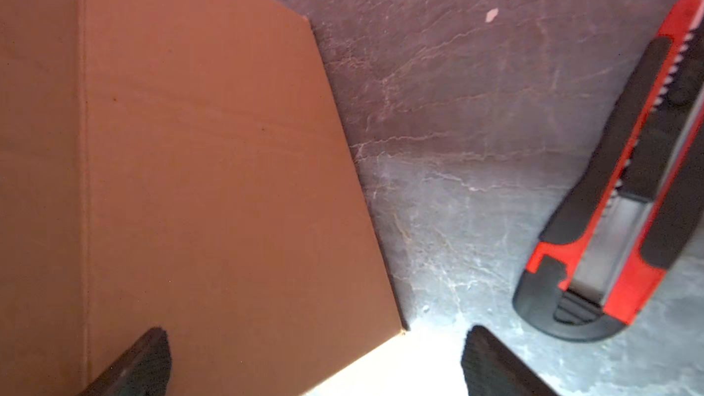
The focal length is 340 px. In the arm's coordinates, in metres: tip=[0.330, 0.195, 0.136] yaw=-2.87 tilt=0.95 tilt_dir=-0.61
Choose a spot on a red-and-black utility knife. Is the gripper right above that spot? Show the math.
Red-and-black utility knife: at (666, 157)
Spot straight below the gripper: (453, 292)
Gap right in the image ≈ 0.089 m
Gap up in the image ≈ 0.055 m
Image right, in the arm's axes = (cos(yaw), sin(yaw)) = (cos(-2.87), sin(-2.87)) = (-0.963, -0.268)
Image up, in the arm's axes = (-sin(yaw), cos(yaw)) = (0.268, -0.963)
Move = gap right * image right + gap up * image up = 0.089 * (-0.963, -0.268) + 0.055 * (0.268, -0.963) = (-0.071, -0.077) m
Target = tip + move = (0.330, 0.195) + (-0.071, -0.077) = (0.259, 0.118) m
Length of the move = sqrt((-0.071)^2 + (-0.077)^2) = 0.105 m
Lined up (within 0.02 m)? 0.105 >= 0.02, so no
